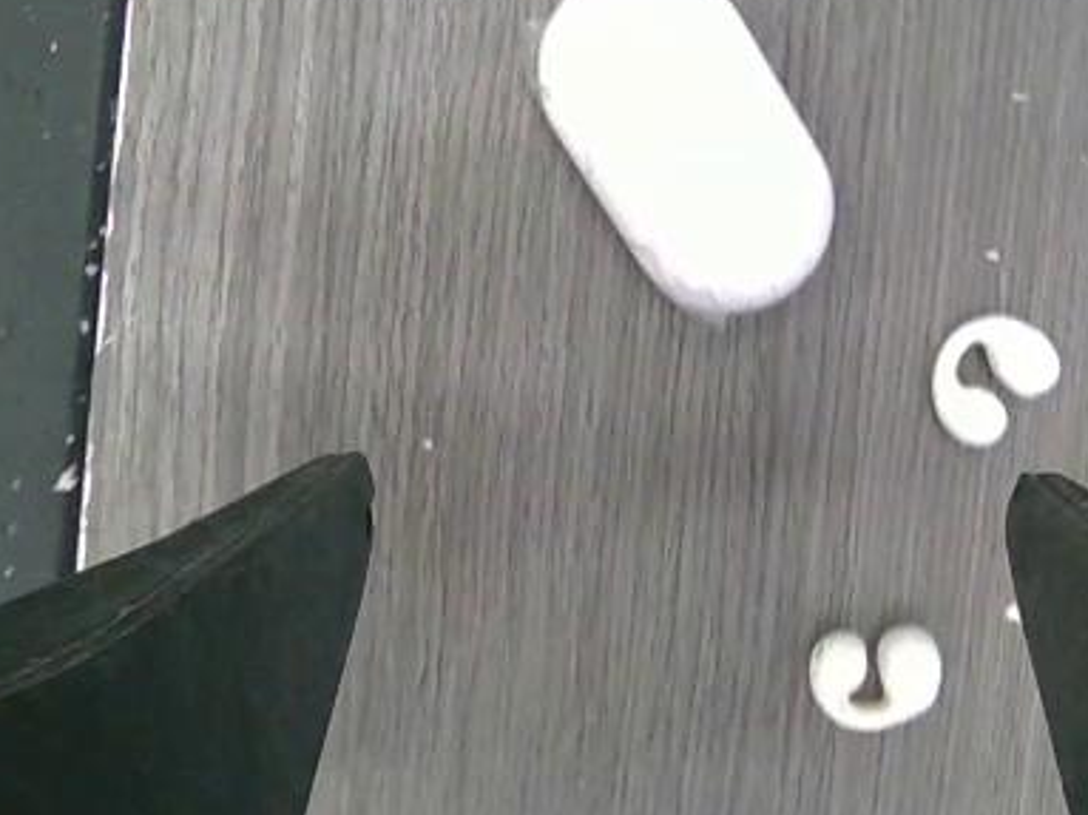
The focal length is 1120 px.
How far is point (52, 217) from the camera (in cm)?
18.6
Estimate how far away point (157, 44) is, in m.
0.19
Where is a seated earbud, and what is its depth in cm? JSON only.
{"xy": [910, 665], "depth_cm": 23.0}
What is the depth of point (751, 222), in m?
0.20
